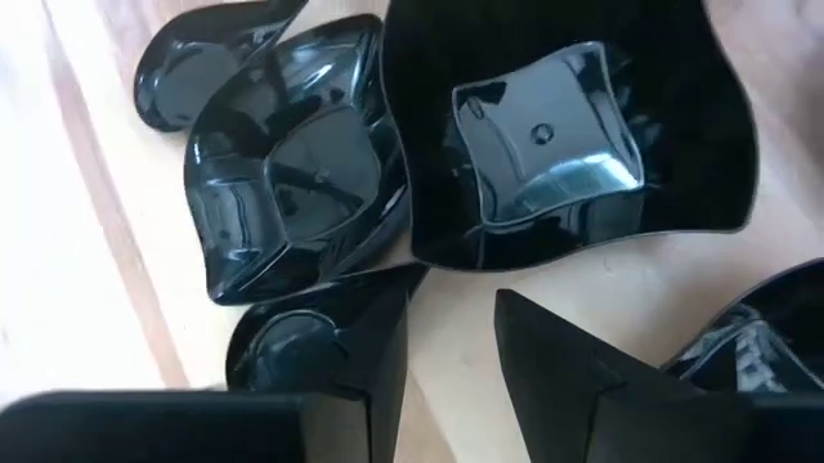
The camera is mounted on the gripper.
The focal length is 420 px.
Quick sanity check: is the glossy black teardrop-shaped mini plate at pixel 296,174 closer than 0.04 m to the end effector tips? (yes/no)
no
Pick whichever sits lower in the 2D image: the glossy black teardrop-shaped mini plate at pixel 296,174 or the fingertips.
the fingertips
